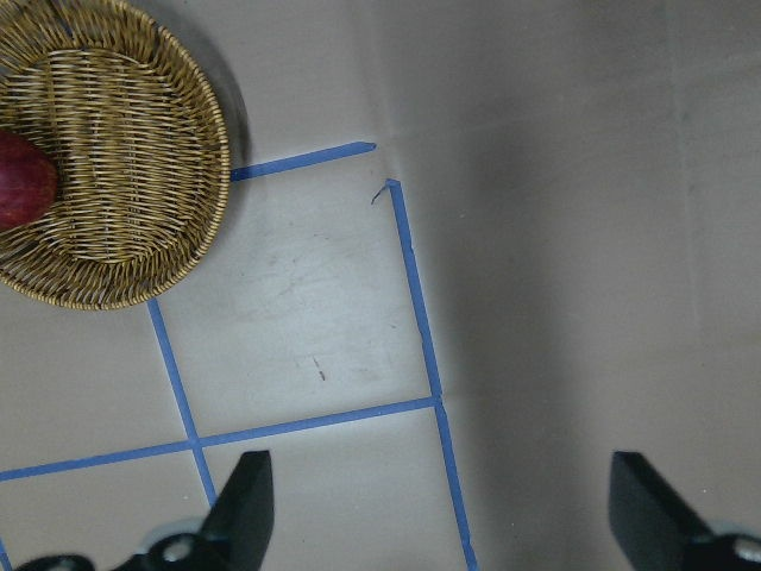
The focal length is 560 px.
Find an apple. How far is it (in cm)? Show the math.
Location: (27, 171)
Edge pixels: (28, 142), (28, 223)
Span in pixels = 223 - 142 = 81 px
Actual span ≈ 6.4 cm
Distance = focal length · actual span / span in pixels = 560 · 6.4 / 81 = 44.2 cm
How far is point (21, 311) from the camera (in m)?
0.504
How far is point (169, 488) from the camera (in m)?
0.546
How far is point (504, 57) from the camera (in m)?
0.441
